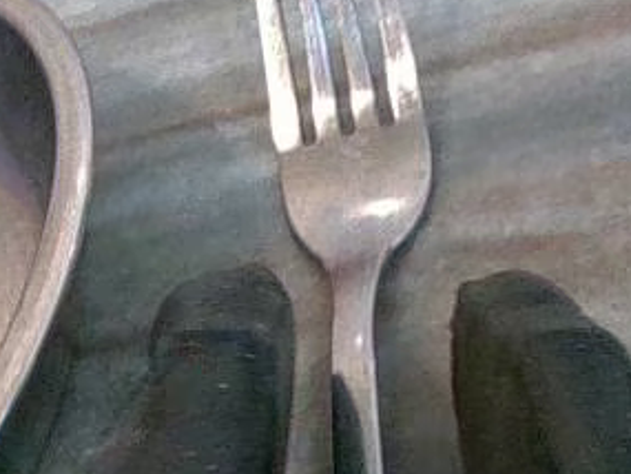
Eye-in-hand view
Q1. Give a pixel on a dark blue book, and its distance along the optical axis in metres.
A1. Can't see any dark blue book

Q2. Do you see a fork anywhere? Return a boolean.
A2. True

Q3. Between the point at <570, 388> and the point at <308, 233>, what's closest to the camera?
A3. The point at <570, 388>

